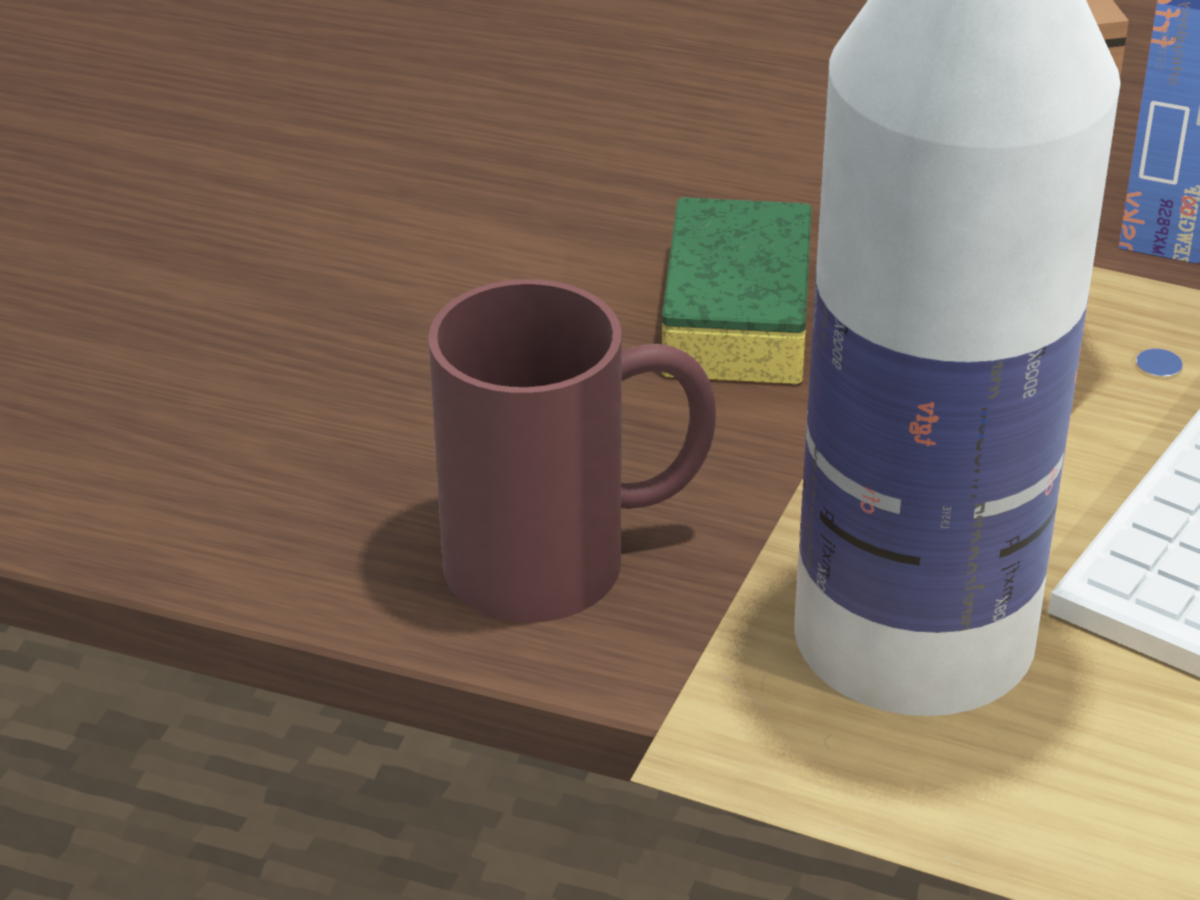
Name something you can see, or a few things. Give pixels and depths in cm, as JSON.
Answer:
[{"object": "sponge", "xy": [739, 288], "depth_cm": 99.0}]

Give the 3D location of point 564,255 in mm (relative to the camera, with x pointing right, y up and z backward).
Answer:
(-16, 87, -1068)

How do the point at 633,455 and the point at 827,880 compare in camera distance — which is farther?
the point at 827,880

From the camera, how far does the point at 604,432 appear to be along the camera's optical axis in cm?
84.4

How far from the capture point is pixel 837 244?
74.9 centimetres

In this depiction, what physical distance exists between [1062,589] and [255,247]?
0.406 metres

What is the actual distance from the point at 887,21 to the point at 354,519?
12.72 inches

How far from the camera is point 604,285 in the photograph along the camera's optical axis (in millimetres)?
1050

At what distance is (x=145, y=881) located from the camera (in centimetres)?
195.3

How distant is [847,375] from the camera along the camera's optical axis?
77.0 cm

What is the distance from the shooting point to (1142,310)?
1032mm

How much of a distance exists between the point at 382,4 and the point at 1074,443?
0.478 meters

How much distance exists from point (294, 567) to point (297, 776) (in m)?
1.171

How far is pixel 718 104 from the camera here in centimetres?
116.9

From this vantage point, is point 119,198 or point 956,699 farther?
point 119,198

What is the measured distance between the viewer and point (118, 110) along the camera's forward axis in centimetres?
116.8

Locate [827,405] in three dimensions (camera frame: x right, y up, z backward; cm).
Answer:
(7.5, 1.5, -78.7)

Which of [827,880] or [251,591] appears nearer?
[251,591]
